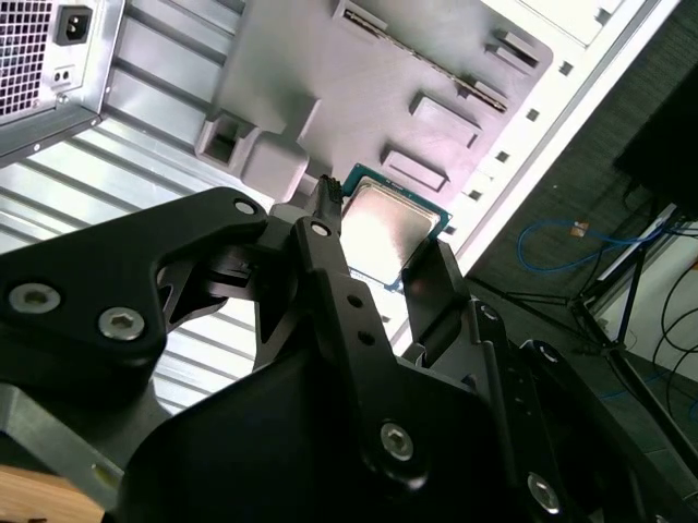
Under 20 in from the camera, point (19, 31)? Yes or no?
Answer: yes
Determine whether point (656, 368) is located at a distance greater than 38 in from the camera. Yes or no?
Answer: yes
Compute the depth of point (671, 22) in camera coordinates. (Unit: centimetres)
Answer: That's 103.2 cm.
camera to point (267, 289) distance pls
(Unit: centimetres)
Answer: I'd say 11.6 cm.
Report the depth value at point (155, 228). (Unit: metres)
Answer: Close to 0.088 m.
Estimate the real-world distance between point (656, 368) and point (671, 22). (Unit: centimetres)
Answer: Approximately 107.1 cm.
